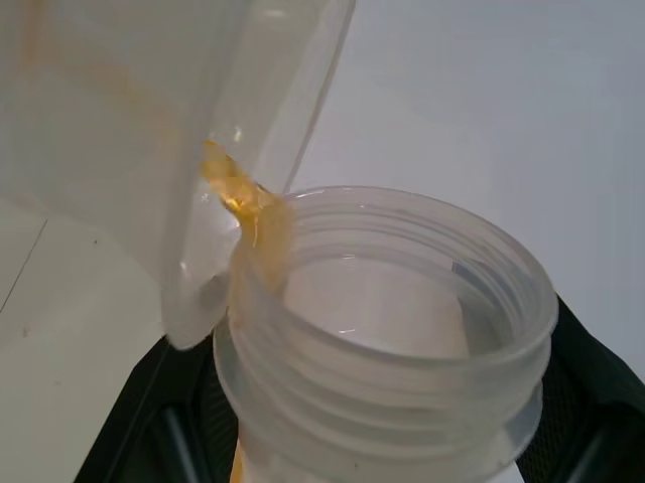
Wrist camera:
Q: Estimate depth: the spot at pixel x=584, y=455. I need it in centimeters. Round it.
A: around 6cm
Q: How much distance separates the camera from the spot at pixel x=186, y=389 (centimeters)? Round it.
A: around 6cm
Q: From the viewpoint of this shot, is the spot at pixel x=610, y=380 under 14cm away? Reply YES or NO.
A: YES
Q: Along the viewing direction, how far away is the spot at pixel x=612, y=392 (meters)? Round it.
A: around 0.06m
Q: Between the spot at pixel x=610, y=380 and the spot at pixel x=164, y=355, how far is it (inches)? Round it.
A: around 3in
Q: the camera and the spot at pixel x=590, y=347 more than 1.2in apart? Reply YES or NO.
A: YES
